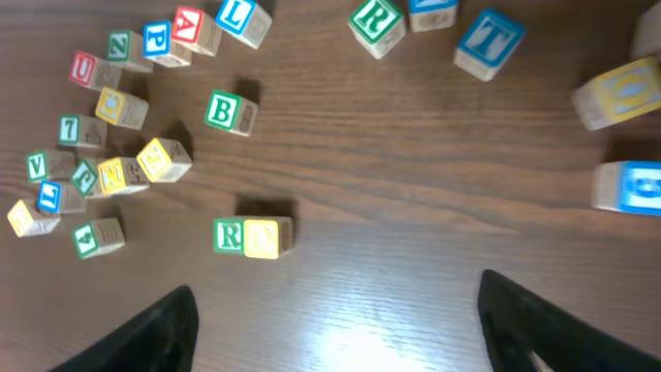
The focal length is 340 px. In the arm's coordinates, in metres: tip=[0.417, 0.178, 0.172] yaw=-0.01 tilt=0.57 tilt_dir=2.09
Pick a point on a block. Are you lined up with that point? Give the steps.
Block: pixel (492, 39)
Going straight down, the gripper lands at: (397, 240)
Offset right in the image ≈ 0.067 m
Offset up in the image ≈ 0.136 m
Image right, in the arm's axes = (cos(yaw), sin(yaw)) = (cos(-0.01), sin(-0.01)) = (1.000, -0.010)
Image up, in the arm's axes = (-sin(yaw), cos(yaw)) = (0.010, 1.000)
Move = offset right × image right + offset up × image up = 0.067 × (1.000, -0.010) + 0.136 × (0.010, 1.000) = (0.068, 0.135) m
Target = tip + move = (0.417, 0.178) + (0.068, 0.135) = (0.485, 0.313) m
Distance to move = √(0.068² + 0.135²) = 0.151 m
Lined up (within 0.02 m)? 0.151 ≥ 0.02, so no
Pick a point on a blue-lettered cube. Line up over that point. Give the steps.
Blue-lettered cube: pixel (166, 52)
Going straight down, the gripper lands at: (397, 240)
Offset right in the image ≈ -0.197 m
Offset up in the image ≈ 0.163 m
Image right, in the arm's axes = (cos(yaw), sin(yaw)) = (cos(-0.01), sin(-0.01)) = (1.000, -0.010)
Image up, in the arm's axes = (-sin(yaw), cos(yaw)) = (0.010, 1.000)
Move = offset right × image right + offset up × image up = -0.197 × (1.000, -0.010) + 0.163 × (0.010, 1.000) = (-0.195, 0.165) m
Target = tip + move = (0.417, 0.178) + (-0.195, 0.165) = (0.222, 0.343) m
Distance to move = √((-0.195)² + 0.165²) = 0.255 m
Lined up before moving (within 0.02 m)? 0.255 ≥ 0.02, so no
